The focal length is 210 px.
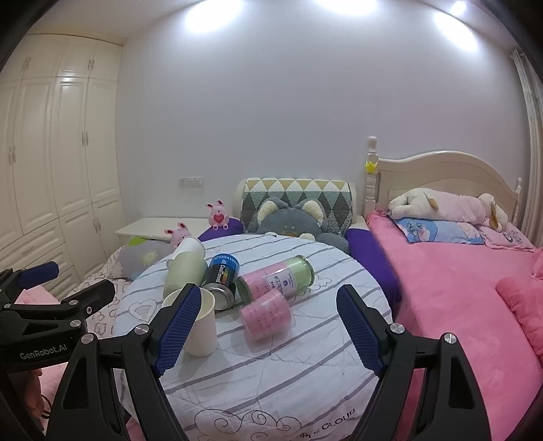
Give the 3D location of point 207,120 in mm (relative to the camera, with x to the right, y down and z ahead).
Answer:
(-425, -784, 1282)

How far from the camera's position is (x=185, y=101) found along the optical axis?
1251 mm

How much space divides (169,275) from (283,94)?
1.244 meters

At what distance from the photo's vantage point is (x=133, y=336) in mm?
66

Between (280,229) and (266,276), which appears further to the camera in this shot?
(280,229)

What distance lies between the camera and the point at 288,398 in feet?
0.618

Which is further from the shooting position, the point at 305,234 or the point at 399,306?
the point at 305,234

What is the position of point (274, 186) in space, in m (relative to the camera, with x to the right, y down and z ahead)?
(0.040, -0.277, 1.239)

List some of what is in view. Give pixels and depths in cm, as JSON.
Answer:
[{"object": "pink cup", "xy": [266, 317], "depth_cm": 27.1}]

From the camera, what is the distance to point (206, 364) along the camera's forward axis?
237 millimetres

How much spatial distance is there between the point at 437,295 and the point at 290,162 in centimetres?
110.0

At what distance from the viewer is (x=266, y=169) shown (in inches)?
52.39

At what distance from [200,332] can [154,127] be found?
1733mm

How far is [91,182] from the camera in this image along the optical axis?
1346 millimetres

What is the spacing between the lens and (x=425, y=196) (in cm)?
95.4

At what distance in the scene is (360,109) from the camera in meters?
1.036

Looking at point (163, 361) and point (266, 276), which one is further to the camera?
point (266, 276)

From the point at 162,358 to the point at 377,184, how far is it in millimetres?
1388
